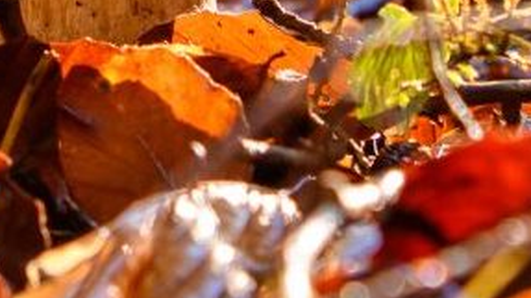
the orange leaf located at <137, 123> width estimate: 1.2 inches
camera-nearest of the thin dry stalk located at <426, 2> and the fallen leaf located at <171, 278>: the fallen leaf
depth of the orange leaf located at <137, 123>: 14.9 inches
